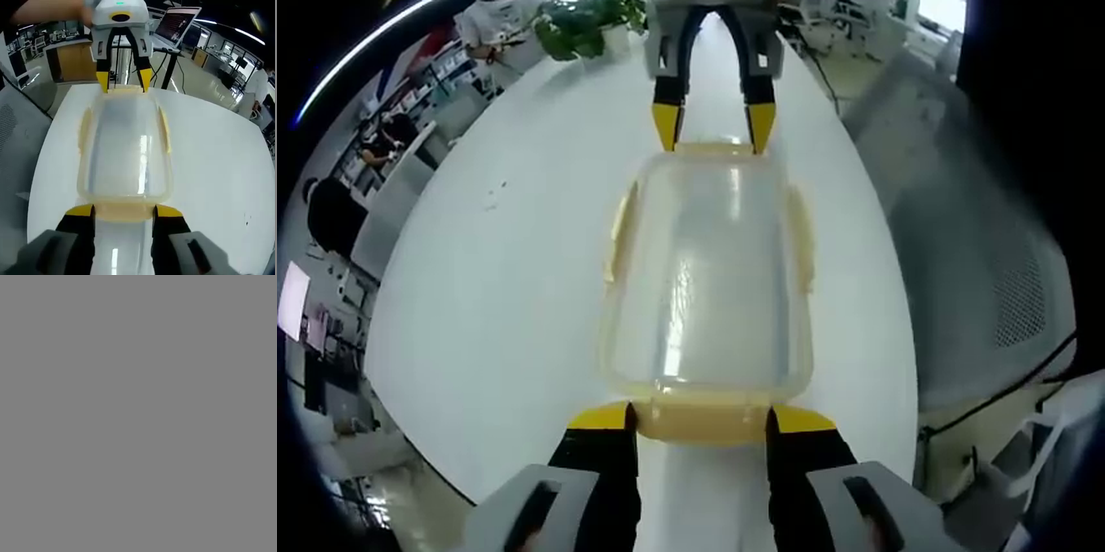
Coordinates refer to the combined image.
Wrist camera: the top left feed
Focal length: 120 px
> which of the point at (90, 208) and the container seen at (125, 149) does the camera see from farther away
The container seen at (125, 149)
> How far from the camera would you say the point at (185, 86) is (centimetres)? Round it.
214 centimetres
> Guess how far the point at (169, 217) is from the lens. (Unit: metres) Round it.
0.08 metres
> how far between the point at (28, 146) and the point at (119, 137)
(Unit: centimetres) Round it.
22 centimetres
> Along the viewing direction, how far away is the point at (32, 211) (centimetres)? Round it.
13 centimetres
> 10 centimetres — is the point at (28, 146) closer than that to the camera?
No
